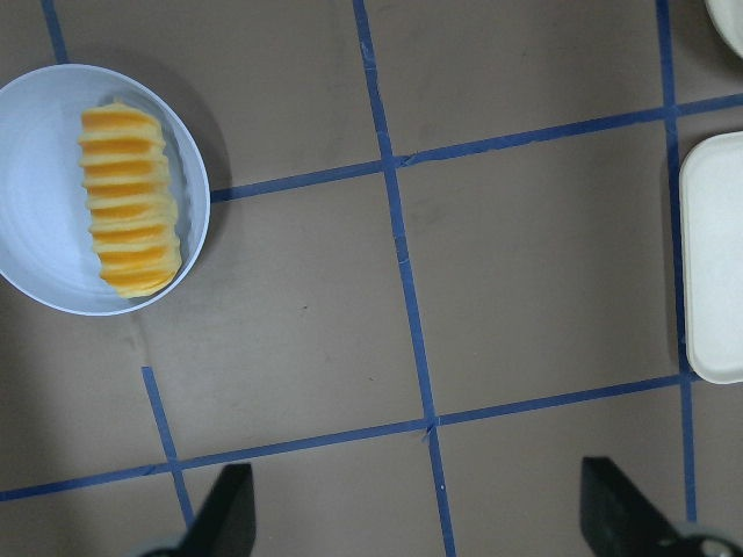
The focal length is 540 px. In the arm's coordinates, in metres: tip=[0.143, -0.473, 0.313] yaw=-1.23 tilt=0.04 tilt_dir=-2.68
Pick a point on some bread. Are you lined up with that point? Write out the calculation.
Bread: at (132, 205)
Going straight down, the gripper lands at: (386, 290)
Offset right in the image ≈ -0.196 m
Offset up in the image ≈ 0.080 m
Image right, in the arm's axes = (cos(yaw), sin(yaw)) = (cos(-1.23), sin(-1.23)) = (0.334, -0.942)
Image up, in the arm's axes = (-sin(yaw), cos(yaw)) = (0.942, 0.334)
Move = offset right · image right + offset up · image up = -0.196 · (0.334, -0.942) + 0.080 · (0.942, 0.334) = (0.010, 0.211) m
Target = tip + move = (0.143, -0.473) + (0.010, 0.211) = (0.153, -0.262) m
Length of the move = √(0.010² + 0.211²) = 0.211 m
Lined up (within 0.02 m)? 0.211 ≥ 0.02, so no
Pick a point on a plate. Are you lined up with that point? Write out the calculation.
Plate: at (50, 261)
Going straight down, the gripper lands at: (386, 290)
Offset right in the image ≈ -0.288 m
Offset up in the image ≈ 0.034 m
Image right, in the arm's axes = (cos(yaw), sin(yaw)) = (cos(-1.23), sin(-1.23)) = (0.334, -0.942)
Image up, in the arm's axes = (-sin(yaw), cos(yaw)) = (0.942, 0.334)
Move = offset right · image right + offset up · image up = -0.288 · (0.334, -0.942) + 0.034 · (0.942, 0.334) = (-0.064, 0.283) m
Target = tip + move = (0.143, -0.473) + (-0.064, 0.283) = (0.079, -0.190) m
Length of the move = √((-0.064)² + 0.283²) = 0.290 m
Lined up (within 0.02 m)? 0.290 ≥ 0.02, so no
